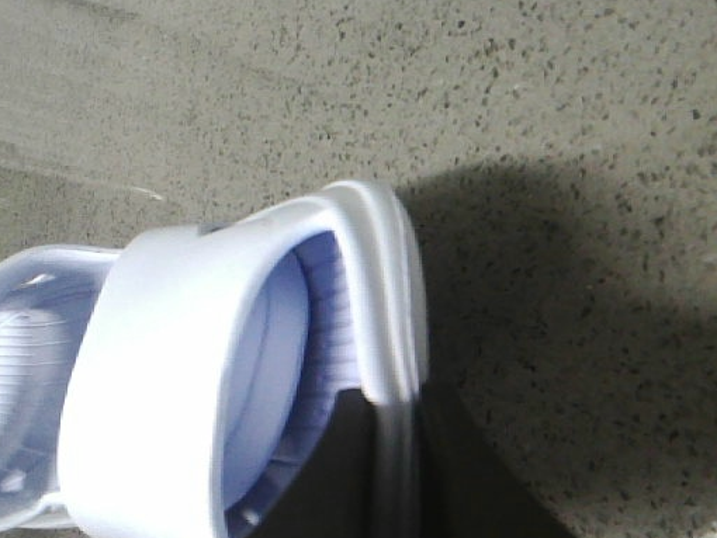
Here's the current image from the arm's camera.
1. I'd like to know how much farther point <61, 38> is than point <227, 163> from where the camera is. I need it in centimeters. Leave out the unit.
22.4
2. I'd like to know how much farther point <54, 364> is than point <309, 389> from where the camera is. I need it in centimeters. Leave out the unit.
7.7
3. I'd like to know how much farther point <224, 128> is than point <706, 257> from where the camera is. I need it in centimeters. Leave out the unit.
17.9
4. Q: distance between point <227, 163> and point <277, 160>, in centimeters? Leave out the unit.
4.2
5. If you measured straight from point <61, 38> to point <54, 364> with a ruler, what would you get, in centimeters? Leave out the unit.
38.9
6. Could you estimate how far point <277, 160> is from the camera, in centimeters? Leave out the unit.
29.3
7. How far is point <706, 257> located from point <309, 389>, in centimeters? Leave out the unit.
9.8
